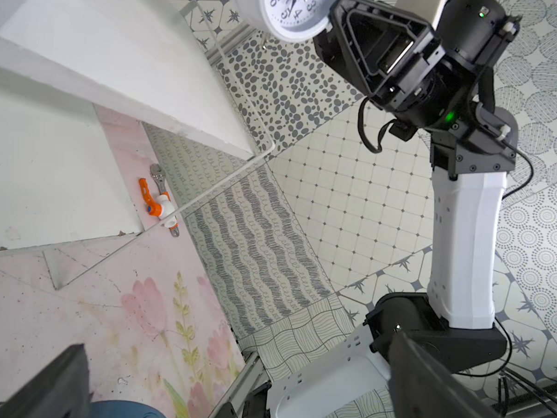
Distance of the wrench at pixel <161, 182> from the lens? 79.1 cm
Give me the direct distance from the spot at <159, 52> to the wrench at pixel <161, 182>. 61.9 cm
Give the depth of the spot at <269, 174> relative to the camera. 84.5 cm
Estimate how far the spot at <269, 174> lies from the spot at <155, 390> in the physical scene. 52.7 cm
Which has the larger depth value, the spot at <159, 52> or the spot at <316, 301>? the spot at <316, 301>
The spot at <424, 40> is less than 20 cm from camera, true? no
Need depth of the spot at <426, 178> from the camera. 74.8 cm
